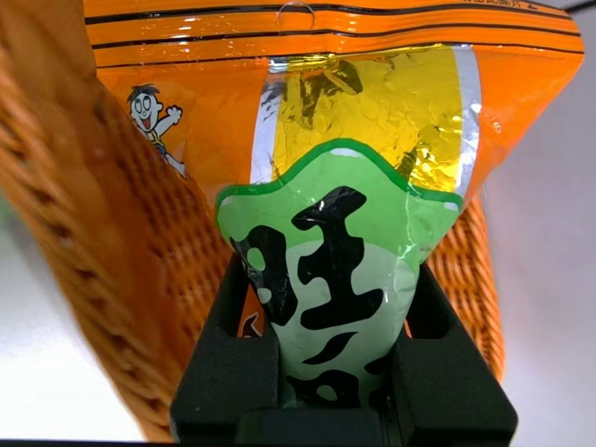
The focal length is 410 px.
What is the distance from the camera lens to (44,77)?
0.121m

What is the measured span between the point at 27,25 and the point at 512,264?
256 mm

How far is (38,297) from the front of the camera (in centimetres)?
18.6

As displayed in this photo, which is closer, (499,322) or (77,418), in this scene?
(77,418)

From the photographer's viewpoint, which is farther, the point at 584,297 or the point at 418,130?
the point at 584,297

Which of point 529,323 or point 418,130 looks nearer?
point 418,130

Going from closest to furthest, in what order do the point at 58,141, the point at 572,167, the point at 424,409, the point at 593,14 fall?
the point at 424,409
the point at 58,141
the point at 593,14
the point at 572,167

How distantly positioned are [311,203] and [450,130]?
0.085ft

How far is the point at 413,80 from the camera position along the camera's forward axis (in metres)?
0.070

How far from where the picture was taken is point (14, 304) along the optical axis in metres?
0.180

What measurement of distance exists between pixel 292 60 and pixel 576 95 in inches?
6.66

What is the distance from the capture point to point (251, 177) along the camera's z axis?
0.068m

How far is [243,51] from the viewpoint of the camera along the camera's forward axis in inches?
2.72

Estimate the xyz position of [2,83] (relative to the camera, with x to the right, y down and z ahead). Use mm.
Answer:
(-76, -36, 102)

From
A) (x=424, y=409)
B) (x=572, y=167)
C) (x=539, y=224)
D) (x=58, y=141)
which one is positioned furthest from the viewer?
(x=539, y=224)

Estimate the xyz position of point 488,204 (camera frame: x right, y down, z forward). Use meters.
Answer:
(0.109, -0.011, 0.240)

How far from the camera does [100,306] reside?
120mm

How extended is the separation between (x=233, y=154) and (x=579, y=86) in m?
0.180

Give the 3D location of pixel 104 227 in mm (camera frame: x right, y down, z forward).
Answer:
(-60, 1, 126)

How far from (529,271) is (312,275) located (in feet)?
0.709

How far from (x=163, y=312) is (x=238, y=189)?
6.41 inches

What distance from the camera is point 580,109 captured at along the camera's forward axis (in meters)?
0.185

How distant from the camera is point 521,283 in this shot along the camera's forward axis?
0.813 ft
